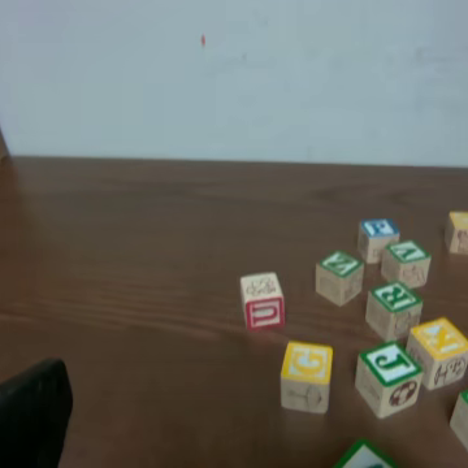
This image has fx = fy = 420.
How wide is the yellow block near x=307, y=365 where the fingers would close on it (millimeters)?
Around 28mm

